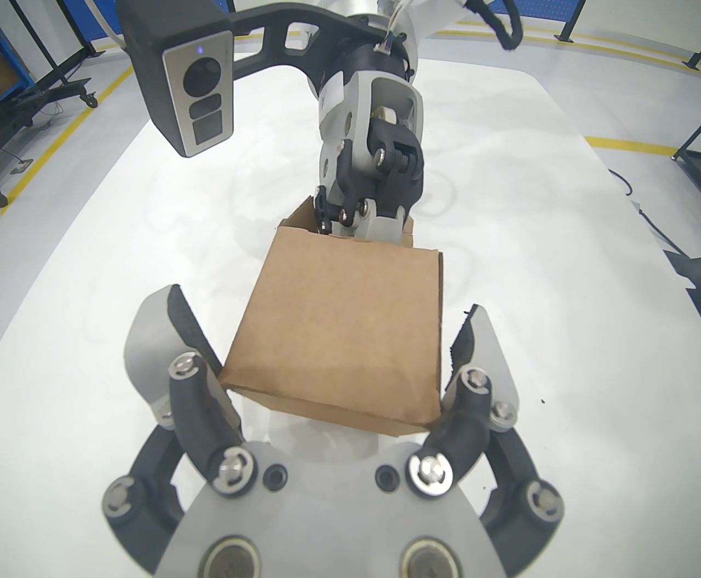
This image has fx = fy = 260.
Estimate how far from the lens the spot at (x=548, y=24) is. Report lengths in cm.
about 204.6 cm
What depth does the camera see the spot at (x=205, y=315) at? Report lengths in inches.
about 7.7 in
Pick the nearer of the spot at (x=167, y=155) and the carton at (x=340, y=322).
the carton at (x=340, y=322)
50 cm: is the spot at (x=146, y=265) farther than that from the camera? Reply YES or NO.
NO
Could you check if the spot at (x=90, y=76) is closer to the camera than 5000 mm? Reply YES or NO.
YES
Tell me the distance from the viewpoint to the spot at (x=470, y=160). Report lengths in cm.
about 29.7 cm
